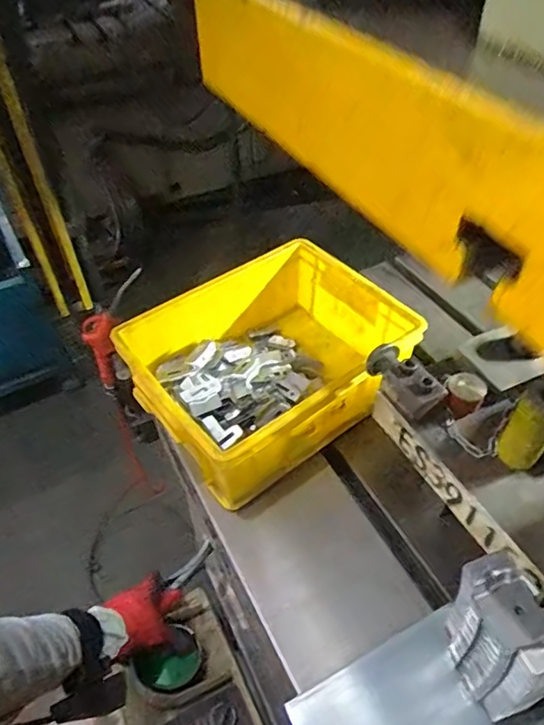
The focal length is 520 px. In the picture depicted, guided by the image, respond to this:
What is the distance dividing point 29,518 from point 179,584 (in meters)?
1.429

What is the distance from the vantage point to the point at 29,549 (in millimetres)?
1854

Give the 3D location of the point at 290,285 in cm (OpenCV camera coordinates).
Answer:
(3.1, -13.0, 88.7)

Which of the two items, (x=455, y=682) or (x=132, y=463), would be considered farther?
(x=132, y=463)

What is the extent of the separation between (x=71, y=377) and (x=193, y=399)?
1.582 m

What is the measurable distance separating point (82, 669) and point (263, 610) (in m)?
0.193

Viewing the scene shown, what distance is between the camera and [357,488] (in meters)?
0.687

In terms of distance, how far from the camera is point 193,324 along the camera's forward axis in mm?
762

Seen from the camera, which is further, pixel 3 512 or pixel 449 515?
pixel 3 512

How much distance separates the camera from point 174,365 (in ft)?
2.423

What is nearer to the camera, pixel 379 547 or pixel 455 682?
pixel 455 682

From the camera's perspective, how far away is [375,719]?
19.86 inches

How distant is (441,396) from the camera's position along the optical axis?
558mm

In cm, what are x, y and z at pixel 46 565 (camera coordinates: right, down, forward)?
(-79.2, 71.1, 183.8)

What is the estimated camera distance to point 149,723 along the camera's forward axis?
60.5cm

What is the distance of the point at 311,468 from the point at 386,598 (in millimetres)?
176

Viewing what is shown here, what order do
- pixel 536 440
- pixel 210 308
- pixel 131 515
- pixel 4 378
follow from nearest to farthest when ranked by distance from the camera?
pixel 536 440
pixel 210 308
pixel 131 515
pixel 4 378

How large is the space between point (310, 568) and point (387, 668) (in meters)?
0.131

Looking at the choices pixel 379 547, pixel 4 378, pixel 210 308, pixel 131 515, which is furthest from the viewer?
pixel 4 378

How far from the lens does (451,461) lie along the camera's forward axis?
0.546 metres

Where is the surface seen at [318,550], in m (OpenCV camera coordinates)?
(0.056, 0.224, 0.626)

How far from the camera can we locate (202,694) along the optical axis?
62.6 cm

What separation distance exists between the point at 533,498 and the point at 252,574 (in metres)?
0.315
